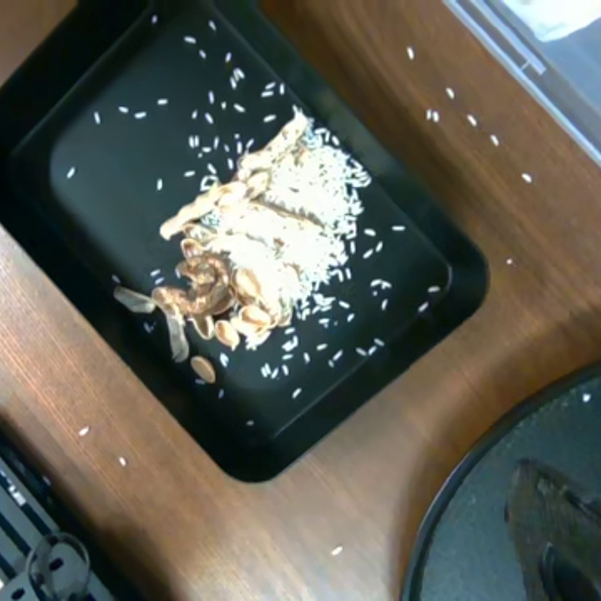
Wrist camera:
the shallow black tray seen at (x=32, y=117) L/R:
Left.
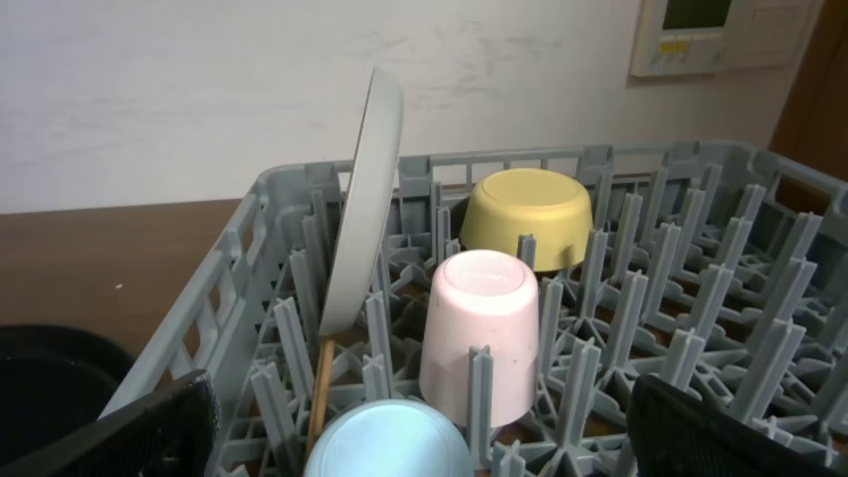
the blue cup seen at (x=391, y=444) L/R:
Left.
